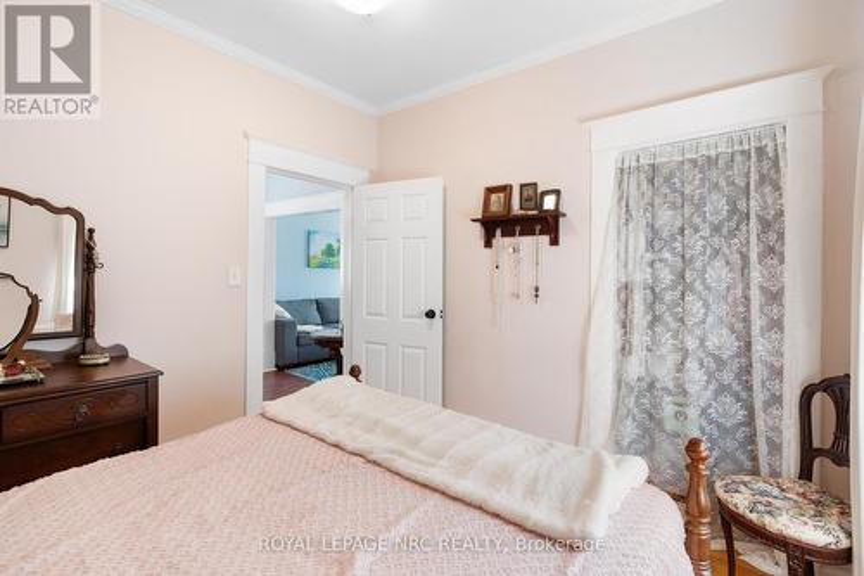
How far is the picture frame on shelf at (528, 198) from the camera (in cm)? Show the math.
Opposite edges: (528, 182), (528, 211)
Physical size ≈ 18.4 cm
Size in the image = 211 - 182 = 29 px
Focal length ≈ 440 px
Distance from the camera = focal length × physical size / size in the image = 440 × 18.4 / 29 = 279.2 cm
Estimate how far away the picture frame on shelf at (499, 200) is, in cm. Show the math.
Opposite edges: (497, 184), (497, 216)
Physical size ≈ 21.2 cm
Size in the image = 216 - 184 = 32 px
Distance from the camera = focal length × physical size / size in the image = 440 × 21.2 / 32 = 291.5 cm
